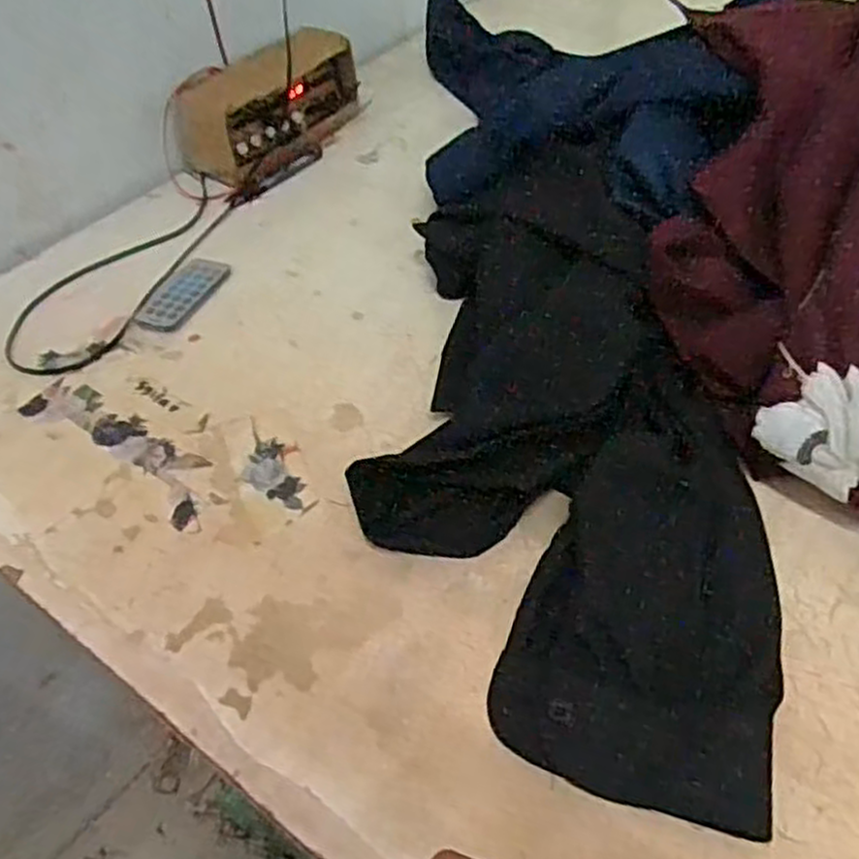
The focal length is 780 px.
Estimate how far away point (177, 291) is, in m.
0.63
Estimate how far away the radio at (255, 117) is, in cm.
77.3
